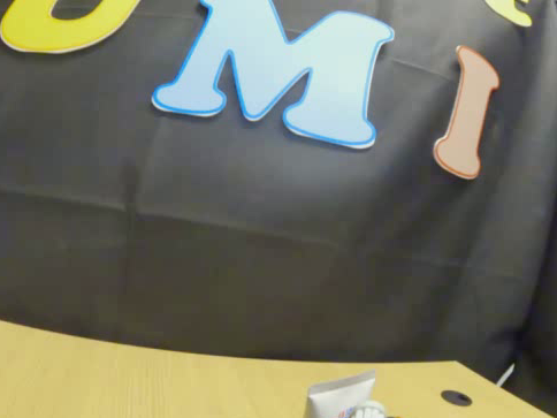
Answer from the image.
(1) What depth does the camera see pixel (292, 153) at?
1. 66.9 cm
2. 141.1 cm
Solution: 1.
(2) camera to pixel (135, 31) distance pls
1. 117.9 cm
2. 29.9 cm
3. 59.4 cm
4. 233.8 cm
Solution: 3.
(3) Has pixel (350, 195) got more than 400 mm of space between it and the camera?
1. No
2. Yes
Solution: 2.
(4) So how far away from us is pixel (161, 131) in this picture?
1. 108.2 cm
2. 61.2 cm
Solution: 2.
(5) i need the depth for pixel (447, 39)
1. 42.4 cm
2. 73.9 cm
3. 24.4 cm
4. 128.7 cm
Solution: 2.
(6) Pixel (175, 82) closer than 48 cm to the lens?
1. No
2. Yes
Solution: 1.
